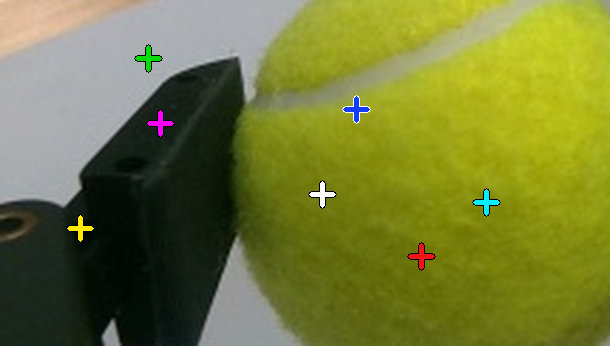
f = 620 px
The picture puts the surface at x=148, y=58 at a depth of 34.9 centimeters.
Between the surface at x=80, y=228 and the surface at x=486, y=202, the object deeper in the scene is the surface at x=80, y=228.
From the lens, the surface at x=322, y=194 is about 6.7 centimeters away.
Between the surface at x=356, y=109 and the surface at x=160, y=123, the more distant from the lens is the surface at x=160, y=123.
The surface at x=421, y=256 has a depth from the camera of 6.2 centimeters.
